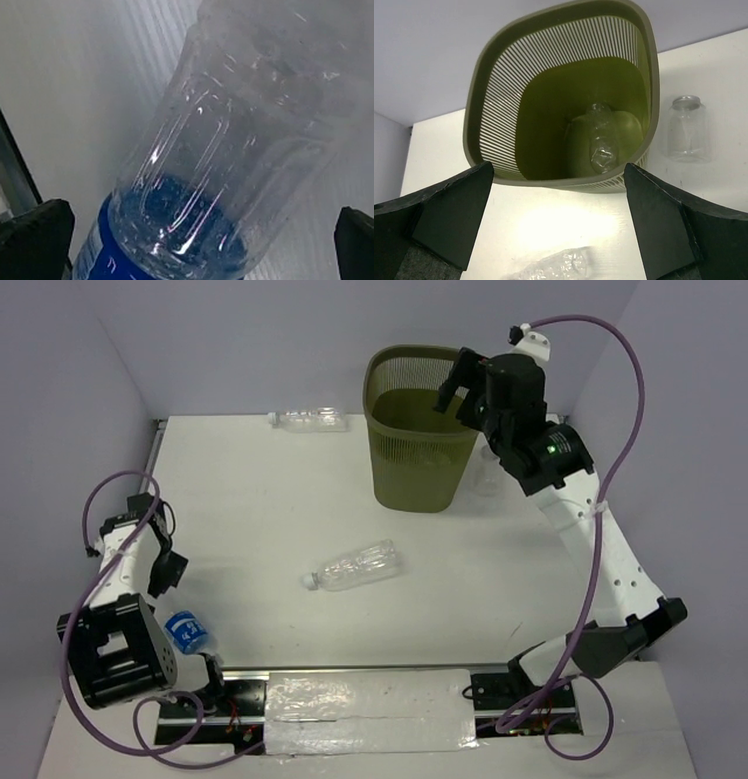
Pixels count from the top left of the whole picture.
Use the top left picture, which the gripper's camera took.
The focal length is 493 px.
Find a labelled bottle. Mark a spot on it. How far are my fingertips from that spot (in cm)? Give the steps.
Where the fingertips would meet: pixel (201, 213), depth ≈ 14.9 cm
Labelled bottle: pixel (221, 167), depth ≈ 21.1 cm
Ahead = object depth − fingertip depth = 21.1 − 14.9 = 6.2 cm
Right of the fingertips ≈ 0.6 cm
Down from the fingertips ≈ -1.3 cm
Distance = √(ahead² + right² + down²) = √(6.2² + 0.6² + (-1.3)²) = 6.4 cm
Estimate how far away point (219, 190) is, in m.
0.21
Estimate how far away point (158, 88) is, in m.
0.21
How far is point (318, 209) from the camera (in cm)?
21.4
